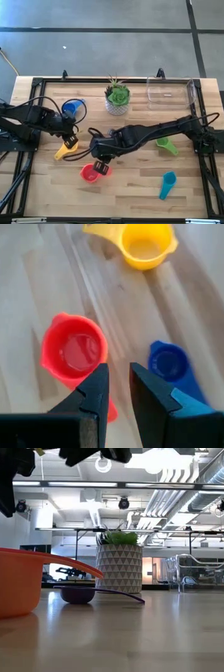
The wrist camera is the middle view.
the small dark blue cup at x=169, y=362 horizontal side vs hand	Right
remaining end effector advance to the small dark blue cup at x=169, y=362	152 mm
